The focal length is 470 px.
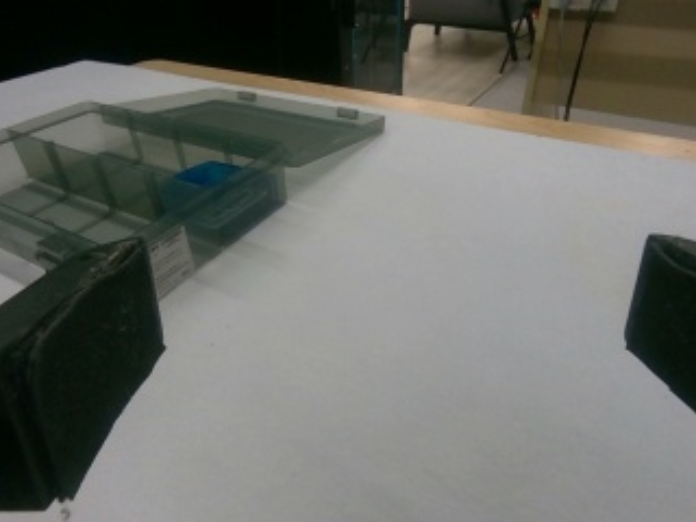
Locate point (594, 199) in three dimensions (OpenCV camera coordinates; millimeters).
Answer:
(162, -41, 305)

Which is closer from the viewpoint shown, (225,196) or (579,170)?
(225,196)

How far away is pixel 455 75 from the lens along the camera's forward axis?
9.888 ft

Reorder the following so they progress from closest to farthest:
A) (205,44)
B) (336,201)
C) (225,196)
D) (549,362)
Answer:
(549,362)
(225,196)
(336,201)
(205,44)

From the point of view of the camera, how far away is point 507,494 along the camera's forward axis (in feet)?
0.508

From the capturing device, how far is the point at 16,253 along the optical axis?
28.0 cm

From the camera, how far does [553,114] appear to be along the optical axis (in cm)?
146.6

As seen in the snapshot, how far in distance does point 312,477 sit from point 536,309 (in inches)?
5.12

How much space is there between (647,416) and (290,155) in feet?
0.773

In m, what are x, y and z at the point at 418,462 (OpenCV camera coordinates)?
(0.025, 0.071, 0.166)

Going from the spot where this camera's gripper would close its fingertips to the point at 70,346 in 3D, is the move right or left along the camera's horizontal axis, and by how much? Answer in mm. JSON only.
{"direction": "left", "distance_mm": 48}

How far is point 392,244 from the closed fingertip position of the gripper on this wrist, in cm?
16.6

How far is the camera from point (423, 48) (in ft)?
11.834

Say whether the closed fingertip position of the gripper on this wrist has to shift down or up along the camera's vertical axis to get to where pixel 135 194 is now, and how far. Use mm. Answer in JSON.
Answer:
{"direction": "up", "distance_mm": 48}

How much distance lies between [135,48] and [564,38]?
44.88 inches

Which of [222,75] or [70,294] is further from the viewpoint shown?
[222,75]

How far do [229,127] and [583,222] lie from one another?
306 millimetres

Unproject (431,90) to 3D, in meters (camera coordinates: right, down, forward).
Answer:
(0.498, -1.014, 2.792)

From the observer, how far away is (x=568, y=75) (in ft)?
4.527

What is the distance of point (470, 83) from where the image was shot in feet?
9.385

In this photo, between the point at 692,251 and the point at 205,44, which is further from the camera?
the point at 205,44

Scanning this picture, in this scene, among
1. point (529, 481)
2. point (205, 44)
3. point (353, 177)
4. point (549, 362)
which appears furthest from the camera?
point (205, 44)

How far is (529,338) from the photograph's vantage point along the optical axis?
0.688ft

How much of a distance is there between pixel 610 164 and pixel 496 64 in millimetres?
3216

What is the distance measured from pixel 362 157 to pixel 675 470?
0.938ft

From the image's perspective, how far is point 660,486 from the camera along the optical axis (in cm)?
15.3

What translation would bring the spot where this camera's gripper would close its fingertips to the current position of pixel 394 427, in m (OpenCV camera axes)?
(0.007, 0.057, 0.066)
